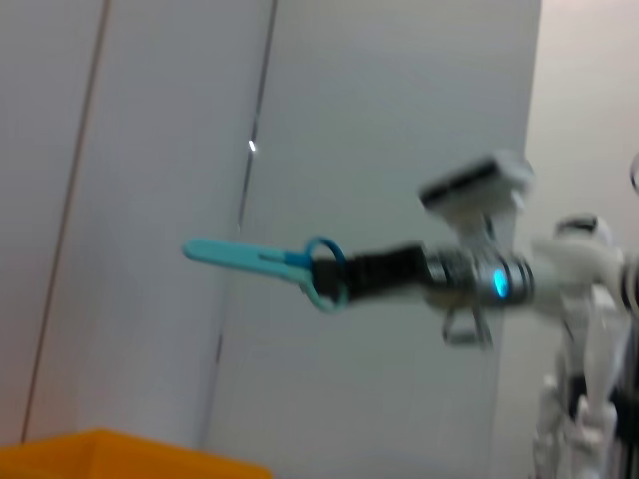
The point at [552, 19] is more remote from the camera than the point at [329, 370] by 1853 millimeters.
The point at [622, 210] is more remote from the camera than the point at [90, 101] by 1977 millimeters.
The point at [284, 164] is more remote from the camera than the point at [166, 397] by 152 millimeters.
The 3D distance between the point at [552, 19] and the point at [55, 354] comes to 2750 millimeters.
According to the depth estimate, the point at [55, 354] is 561 millimeters from the camera.
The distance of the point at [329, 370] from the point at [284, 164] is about 319 millimeters.
